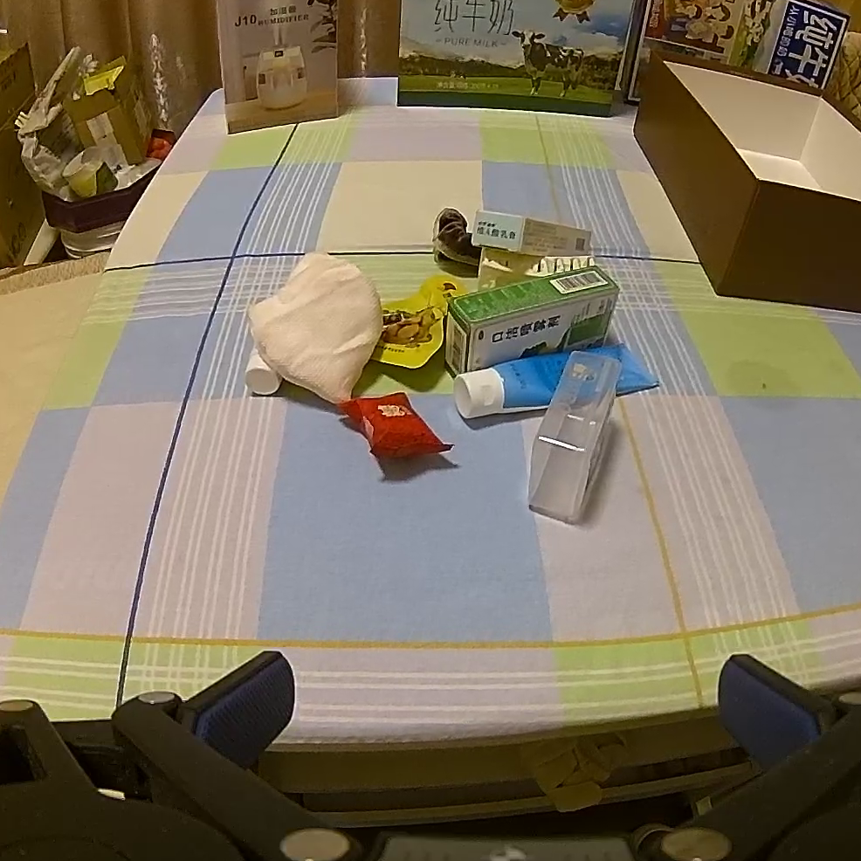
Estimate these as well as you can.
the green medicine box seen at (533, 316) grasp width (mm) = 48
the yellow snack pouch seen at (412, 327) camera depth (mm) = 416
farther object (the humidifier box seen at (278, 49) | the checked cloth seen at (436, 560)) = humidifier box
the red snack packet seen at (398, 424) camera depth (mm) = 358
